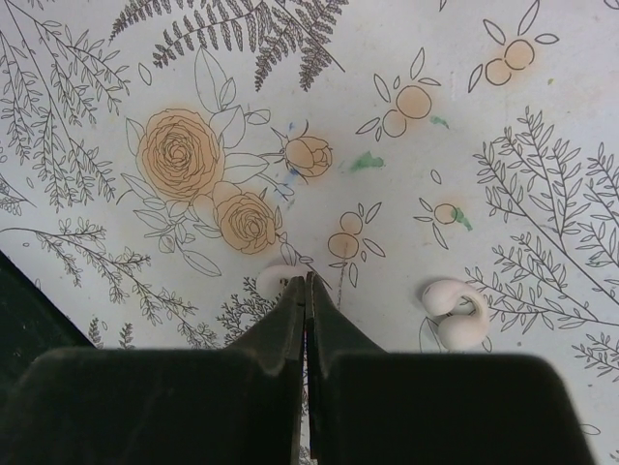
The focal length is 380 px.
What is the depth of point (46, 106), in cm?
17.2
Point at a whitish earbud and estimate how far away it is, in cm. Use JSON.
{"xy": [460, 331], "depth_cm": 14.4}
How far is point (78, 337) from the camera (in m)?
0.21
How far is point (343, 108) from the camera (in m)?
0.14
